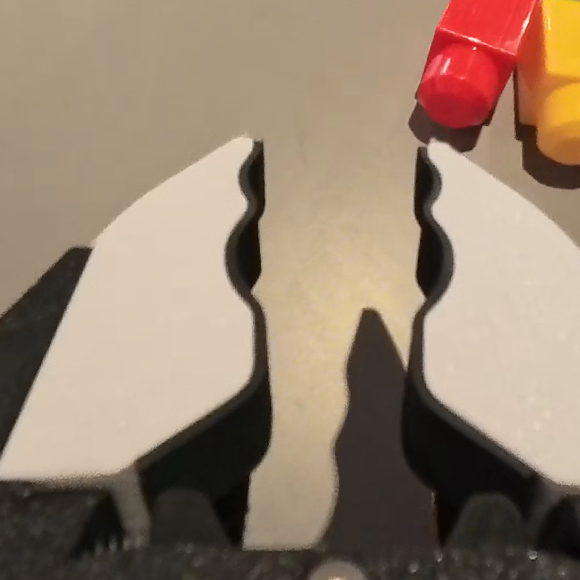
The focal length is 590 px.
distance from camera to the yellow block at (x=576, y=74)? 18.8 centimetres
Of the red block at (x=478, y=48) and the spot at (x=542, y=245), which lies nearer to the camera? the spot at (x=542, y=245)
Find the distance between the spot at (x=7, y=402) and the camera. 7.5 centimetres
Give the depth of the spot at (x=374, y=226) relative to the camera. 20.5 centimetres
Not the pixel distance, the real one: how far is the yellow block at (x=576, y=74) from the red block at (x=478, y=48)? 3.5 centimetres
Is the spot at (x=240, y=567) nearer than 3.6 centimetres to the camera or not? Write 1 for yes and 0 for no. 0
